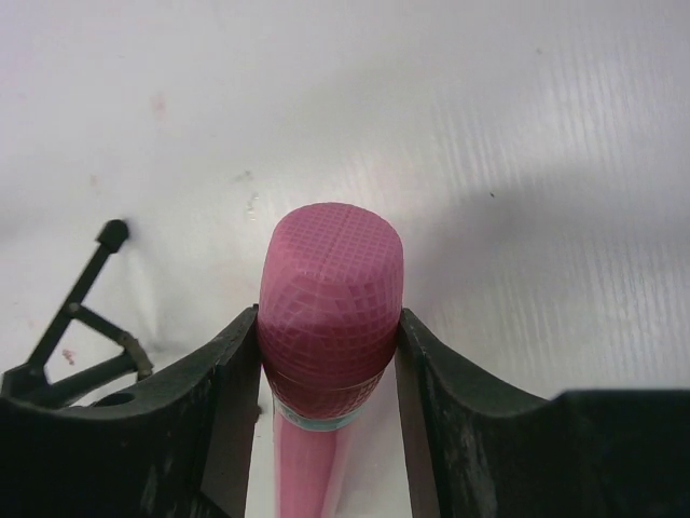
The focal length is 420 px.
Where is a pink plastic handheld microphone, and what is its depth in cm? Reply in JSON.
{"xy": [331, 281], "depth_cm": 10.6}
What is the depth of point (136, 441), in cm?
5.5
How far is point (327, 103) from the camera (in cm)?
21.7
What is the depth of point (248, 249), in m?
0.253
